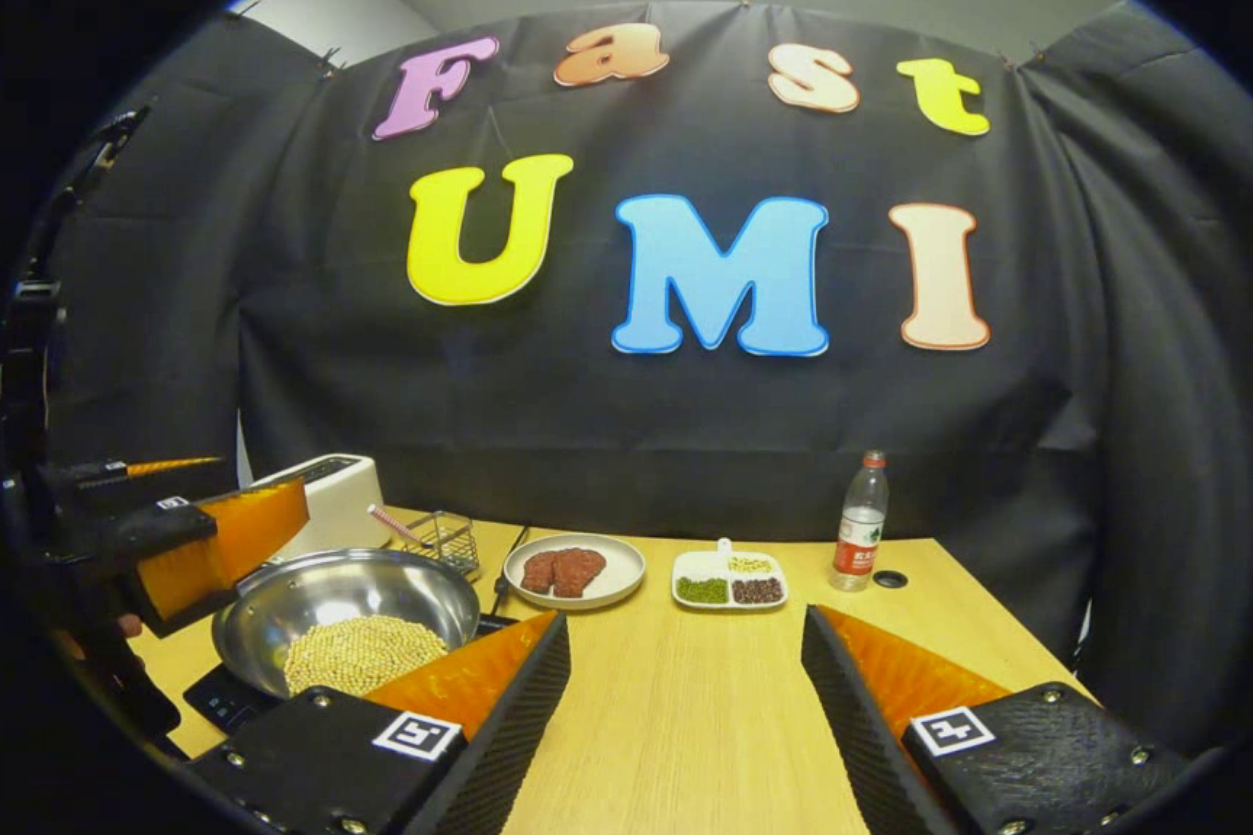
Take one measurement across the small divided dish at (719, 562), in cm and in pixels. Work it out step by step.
True size ≈ 16.6 cm
Edge pixels: (672, 575), (784, 575)
Size in the image = 784 - 672 = 112 px
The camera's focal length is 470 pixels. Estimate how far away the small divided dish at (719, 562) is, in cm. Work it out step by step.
Distance = focal length * true size / size in the image = 470 * 16.6 / 112 = 69.7 cm
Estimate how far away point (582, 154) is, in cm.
69.6
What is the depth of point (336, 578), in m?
0.382
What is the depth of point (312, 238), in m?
0.702
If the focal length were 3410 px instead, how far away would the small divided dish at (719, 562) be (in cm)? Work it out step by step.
Distance = focal length * true size / size in the image = 3410 * 16.6 / 112 = 505.4 cm
